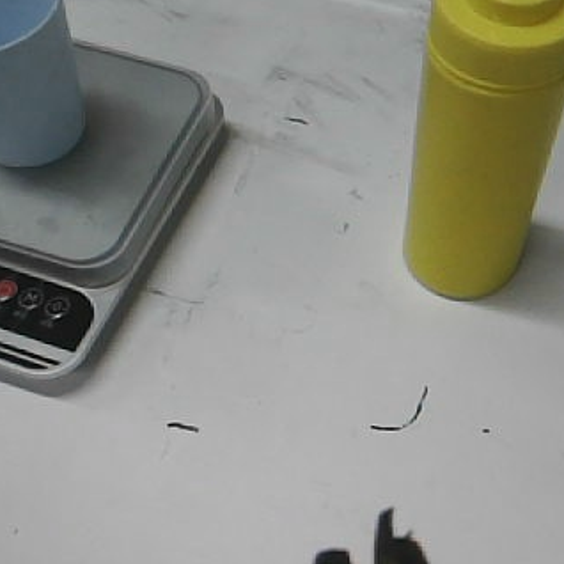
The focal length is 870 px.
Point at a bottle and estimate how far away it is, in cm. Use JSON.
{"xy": [508, 27], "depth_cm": 32.4}
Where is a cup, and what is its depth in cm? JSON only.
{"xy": [15, 89], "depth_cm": 40.0}
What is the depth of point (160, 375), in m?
0.437
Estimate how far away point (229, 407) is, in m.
0.430
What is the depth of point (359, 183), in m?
0.504
